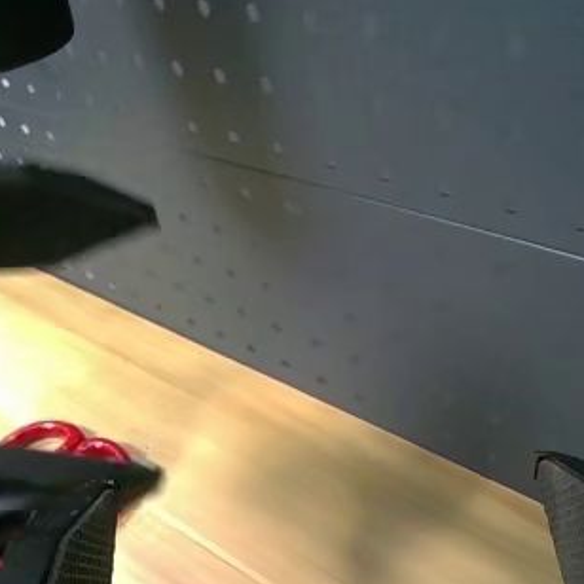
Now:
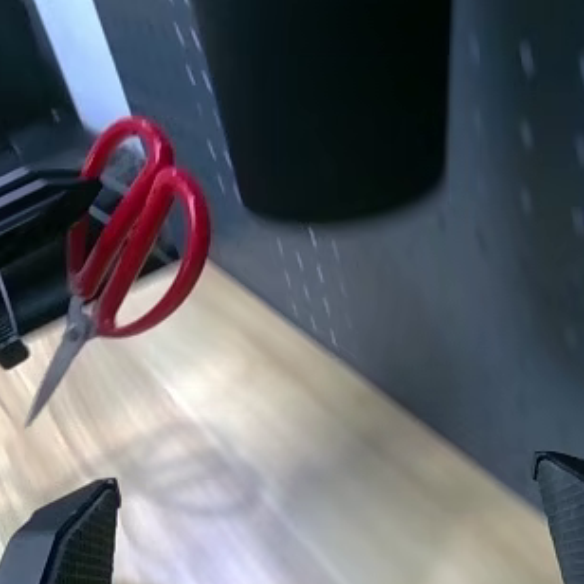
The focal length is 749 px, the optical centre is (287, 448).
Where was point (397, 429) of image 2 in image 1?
[132, 333]
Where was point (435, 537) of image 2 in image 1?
[177, 414]
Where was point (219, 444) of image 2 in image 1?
out of view
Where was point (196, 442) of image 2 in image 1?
out of view
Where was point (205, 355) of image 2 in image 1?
out of view
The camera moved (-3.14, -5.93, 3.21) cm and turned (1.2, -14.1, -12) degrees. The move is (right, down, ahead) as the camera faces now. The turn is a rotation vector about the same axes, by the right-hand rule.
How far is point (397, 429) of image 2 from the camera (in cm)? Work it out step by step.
Match in image 1: (132, 333)
Lens distortion: small
Without the rotation = (132, 333) rotated by (-1.2, 14.1, 12) degrees = (342, 341)
Disparity in y = 341 - 429 = -88 px
Pixels from centre = 341 - 448 = -107 px
Depth = (focal length * move down - pixels from centre * move ahead) / disparity = (749 * (-5.93) - (-107) * 3.21) / (-88) = (-4441.57 - (-343.47)) / (-88) = -4098.1 / (-88) = 46.6 cm
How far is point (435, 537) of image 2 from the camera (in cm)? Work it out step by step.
Match in image 1: (177, 414)
Lens distortion: small
Without the rotation = (177, 414) rotated by (-1.2, 14.1, 12) degrees = (369, 427)
Disparity in y = 427 - 537 = -110 px
Pixels from centre = 427 - 448 = -21 px
Depth = (focal length * move down - pixels from centre * move ahead) / disparity = (749 * (-5.93) - (-21) * 3.21) / (-110) = (-4441.57 - (-67.41)) / (-110) = -4374.16 / (-110) = 39.8 cm
